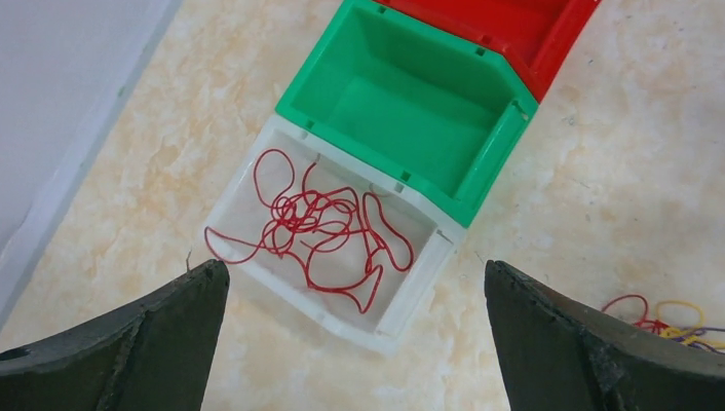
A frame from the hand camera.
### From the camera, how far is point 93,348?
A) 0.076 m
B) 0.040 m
A) 0.076 m

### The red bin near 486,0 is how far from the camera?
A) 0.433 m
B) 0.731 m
A) 0.433 m

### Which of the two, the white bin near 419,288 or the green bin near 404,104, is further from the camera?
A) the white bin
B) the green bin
B) the green bin

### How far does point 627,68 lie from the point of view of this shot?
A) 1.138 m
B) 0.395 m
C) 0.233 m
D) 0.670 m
B) 0.395 m

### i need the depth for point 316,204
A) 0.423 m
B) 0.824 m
A) 0.423 m

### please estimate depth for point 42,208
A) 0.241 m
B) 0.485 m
B) 0.485 m

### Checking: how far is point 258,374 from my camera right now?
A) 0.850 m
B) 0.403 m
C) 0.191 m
B) 0.403 m

